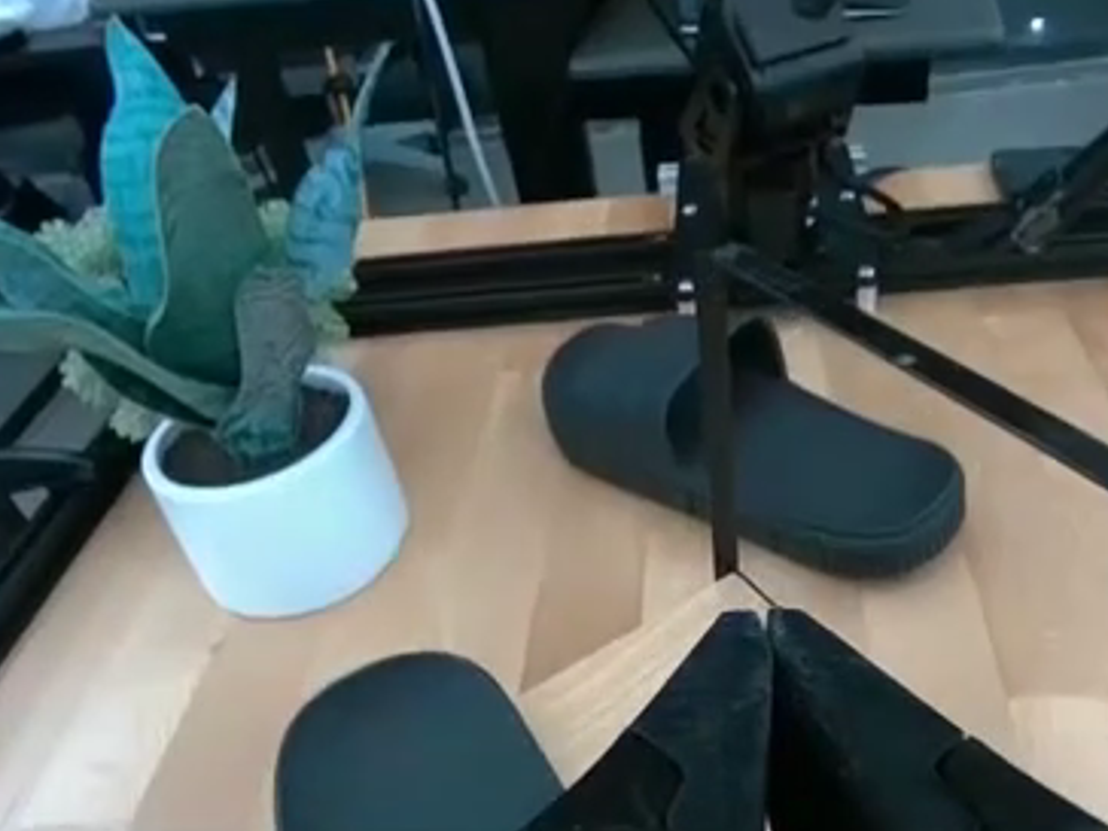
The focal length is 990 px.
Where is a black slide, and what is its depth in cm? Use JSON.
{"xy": [412, 771], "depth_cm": 28.3}
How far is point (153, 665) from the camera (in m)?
0.430
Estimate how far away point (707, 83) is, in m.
0.535
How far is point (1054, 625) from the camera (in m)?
0.394
